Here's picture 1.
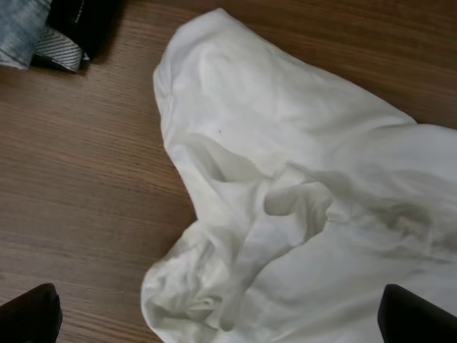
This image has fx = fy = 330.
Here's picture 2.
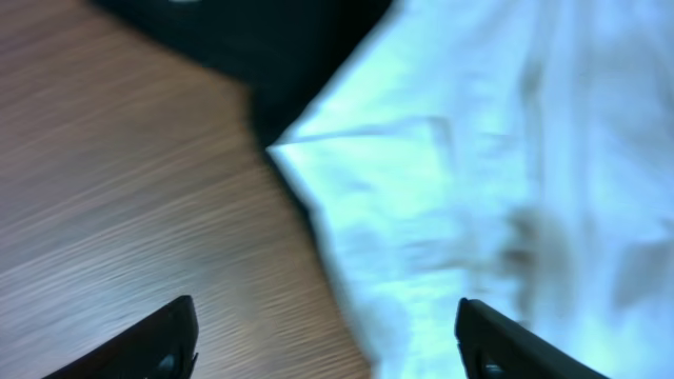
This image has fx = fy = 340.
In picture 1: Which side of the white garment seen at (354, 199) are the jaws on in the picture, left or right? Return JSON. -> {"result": "left"}
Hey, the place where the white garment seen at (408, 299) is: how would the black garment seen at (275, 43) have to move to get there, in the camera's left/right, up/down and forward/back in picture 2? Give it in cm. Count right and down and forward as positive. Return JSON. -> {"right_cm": 6.6, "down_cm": 12.9, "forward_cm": -1.7}
